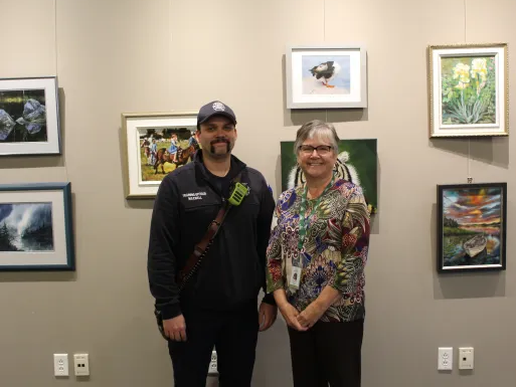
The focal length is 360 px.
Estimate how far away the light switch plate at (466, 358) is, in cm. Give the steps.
Opposite edges: (466, 346), (466, 369)
Physical size ≈ 11.6 cm
Size in pixels = 369 - 346 = 23 px
Distance = focal length * physical size / size in pixels = 360 * 11.6 / 23 = 181.6 cm
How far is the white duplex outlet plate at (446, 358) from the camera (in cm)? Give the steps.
Opposite edges: (445, 346), (444, 370)
Physical size ≈ 12.2 cm
Size in pixels = sqrt((445 - 444)^2 + (370 - 346)^2) = 24 px
Distance = focal length * physical size / size in pixels = 360 * 12.2 / 24 = 183.0 cm
